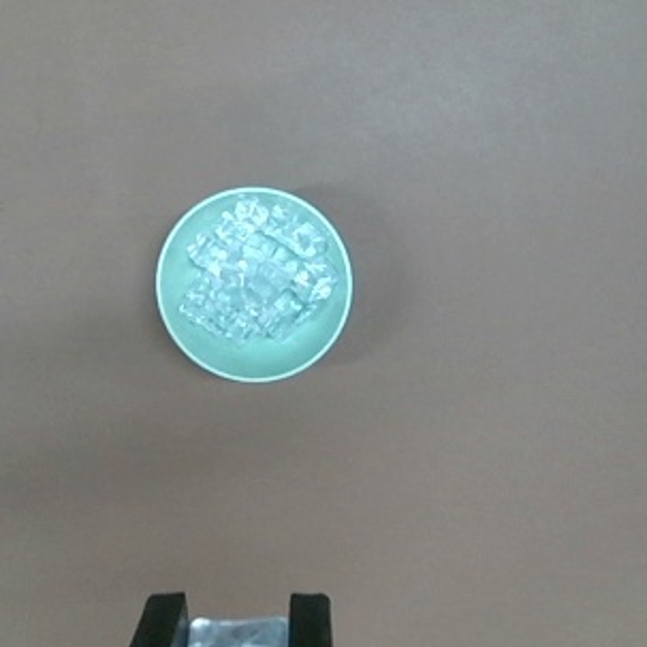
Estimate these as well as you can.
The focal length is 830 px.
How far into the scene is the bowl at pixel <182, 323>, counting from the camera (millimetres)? 600 millimetres
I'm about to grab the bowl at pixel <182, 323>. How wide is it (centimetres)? 13.9 centimetres
